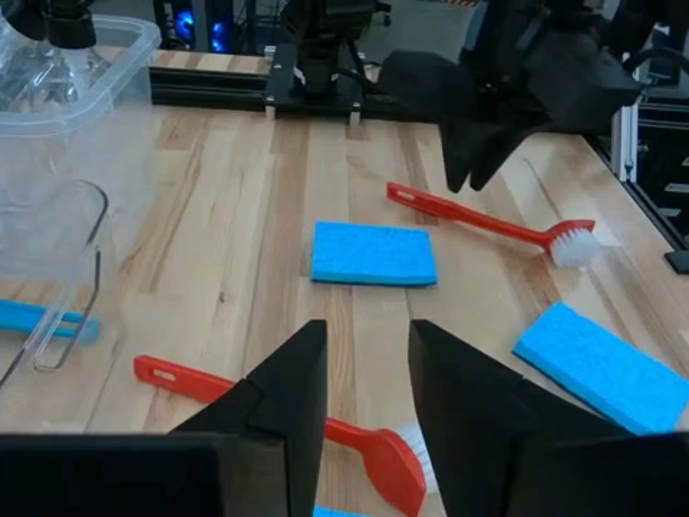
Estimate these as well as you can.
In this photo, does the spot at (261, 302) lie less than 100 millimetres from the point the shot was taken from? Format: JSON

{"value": false}

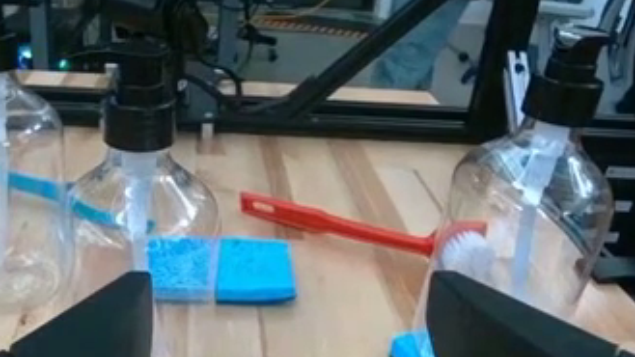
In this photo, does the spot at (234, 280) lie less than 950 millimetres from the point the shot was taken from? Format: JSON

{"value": true}

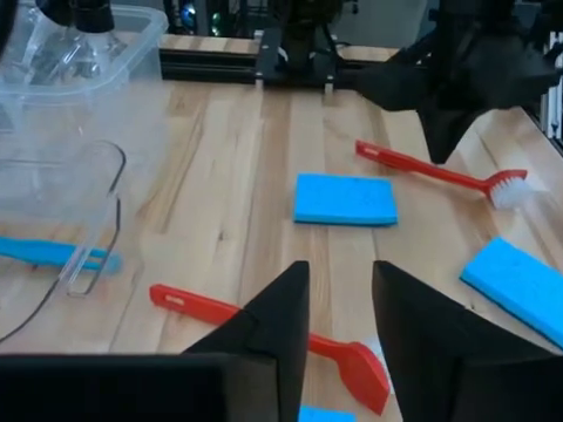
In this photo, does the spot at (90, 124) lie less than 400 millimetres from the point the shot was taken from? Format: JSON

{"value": true}

